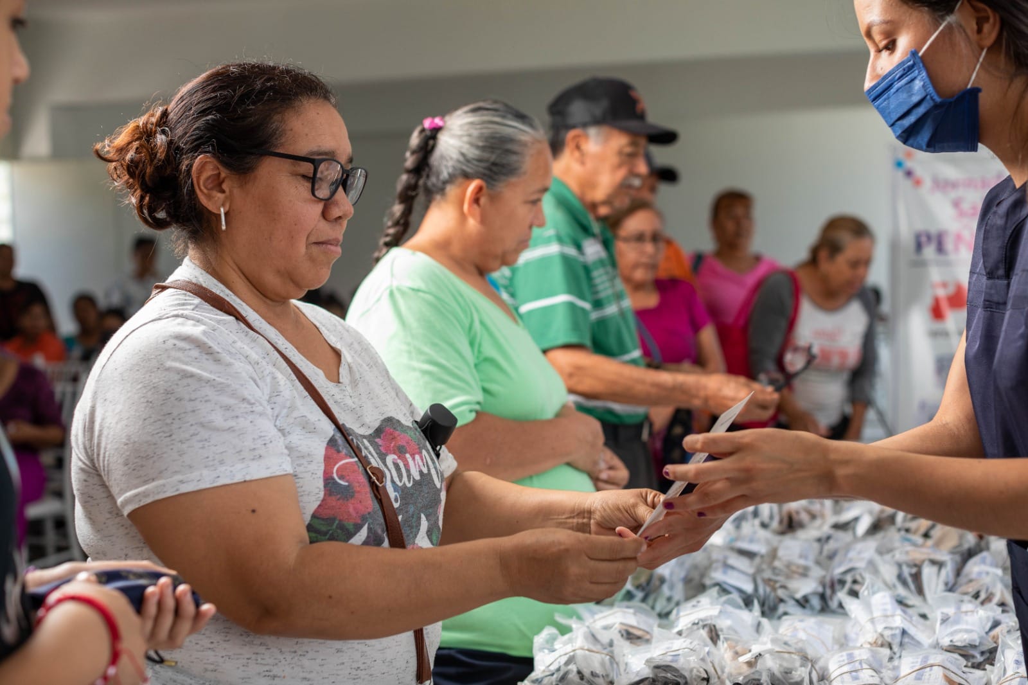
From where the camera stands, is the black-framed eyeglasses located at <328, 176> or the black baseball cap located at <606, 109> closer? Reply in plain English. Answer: That's the black-framed eyeglasses.
